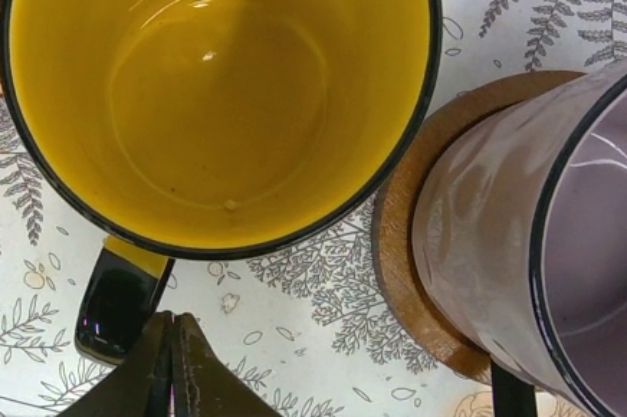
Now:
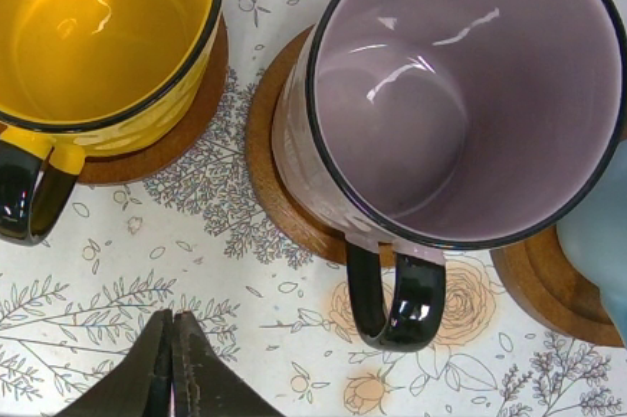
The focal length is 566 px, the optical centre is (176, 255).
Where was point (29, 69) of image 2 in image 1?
[124, 112]
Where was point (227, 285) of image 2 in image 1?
[332, 384]
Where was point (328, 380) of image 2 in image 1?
out of view
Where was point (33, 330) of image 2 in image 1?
hidden
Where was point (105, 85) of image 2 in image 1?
[214, 138]
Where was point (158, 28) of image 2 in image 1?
[287, 75]
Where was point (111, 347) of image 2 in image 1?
out of view
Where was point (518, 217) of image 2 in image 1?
out of view
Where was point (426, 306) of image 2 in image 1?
out of view
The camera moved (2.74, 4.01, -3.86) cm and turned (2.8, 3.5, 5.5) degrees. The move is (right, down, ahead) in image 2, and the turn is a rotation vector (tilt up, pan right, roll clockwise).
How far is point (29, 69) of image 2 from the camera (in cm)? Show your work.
Match in image 1: (124, 112)
Lens distortion: small
Without the rotation = (124, 112) rotated by (-2.8, -3.5, -5.5) degrees = (78, 147)
Shift in y = 147 - 69 = 78 px
Pixels from centre = 147 - 255 = -108 px
Depth = (focal length * move down - pixels from centre * move ahead) / shift = (566 * 4.01 - (-108) * (-3.86)) / 78 = (2269.66 - 416.88) / 78 = 1852.78 / 78 = 23.8 cm
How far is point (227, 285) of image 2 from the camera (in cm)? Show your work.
Match in image 1: (332, 384)
Lens distortion: small
Without the rotation = (332, 384) rotated by (-2.8, -3.5, -5.5) degrees = (310, 397)
Shift in y = 397 - 285 = 112 px
Pixels from centre = 397 - 255 = 142 px
Depth = (focal length * move down - pixels from centre * move ahead) / shift = (566 * 4.01 - 142 * (-3.86)) / 112 = (2269.66 - (-548.12)) / 112 = 2817.78 / 112 = 25.2 cm
